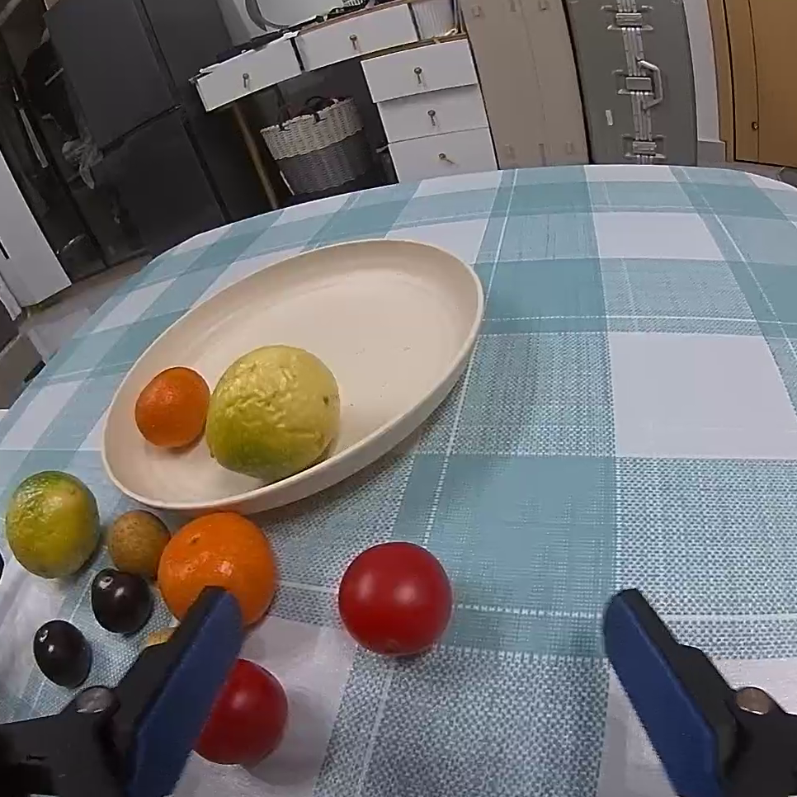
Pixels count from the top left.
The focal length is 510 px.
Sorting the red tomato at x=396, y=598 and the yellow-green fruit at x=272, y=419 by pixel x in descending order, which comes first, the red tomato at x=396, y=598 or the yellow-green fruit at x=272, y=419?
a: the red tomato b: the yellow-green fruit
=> a
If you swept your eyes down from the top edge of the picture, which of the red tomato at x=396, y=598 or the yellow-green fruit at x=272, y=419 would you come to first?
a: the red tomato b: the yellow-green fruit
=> b
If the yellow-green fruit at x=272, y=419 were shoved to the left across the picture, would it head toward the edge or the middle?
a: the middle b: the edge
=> b
